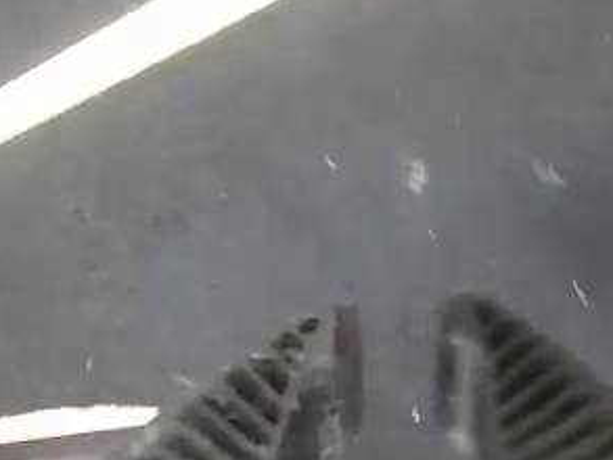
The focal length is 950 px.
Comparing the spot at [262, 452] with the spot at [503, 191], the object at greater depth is the spot at [503, 191].
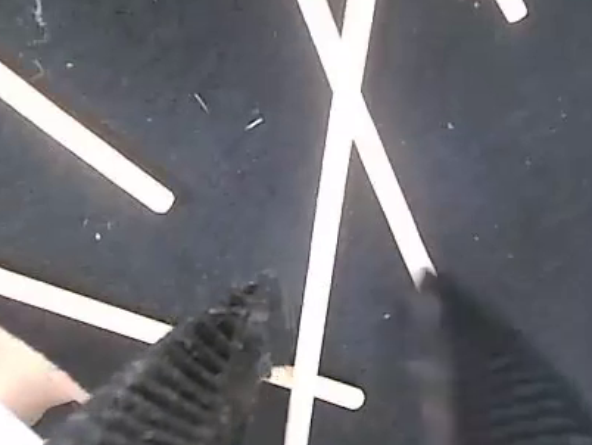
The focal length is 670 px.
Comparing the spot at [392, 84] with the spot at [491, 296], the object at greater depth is the spot at [491, 296].
